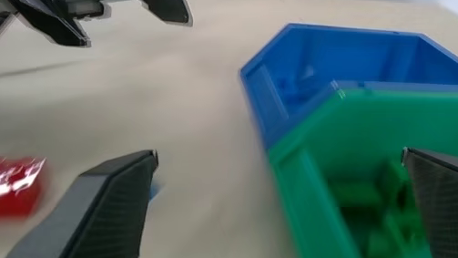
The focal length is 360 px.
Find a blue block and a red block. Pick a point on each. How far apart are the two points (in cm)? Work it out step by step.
Blue block: at (310, 61), depth ≈ 32.6 cm
Red block: at (11, 184), depth ≈ 20.2 cm
Gap across the image ≈ 20.7 cm
Depth gap = 32.6 - 20.2 = 12.4 cm
Distance = √(gap across the image² + depth gap²) = √(20.7² + 12.4²) = 24.1 cm
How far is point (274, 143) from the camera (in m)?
0.231
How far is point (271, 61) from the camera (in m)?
0.318
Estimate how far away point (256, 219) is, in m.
0.225
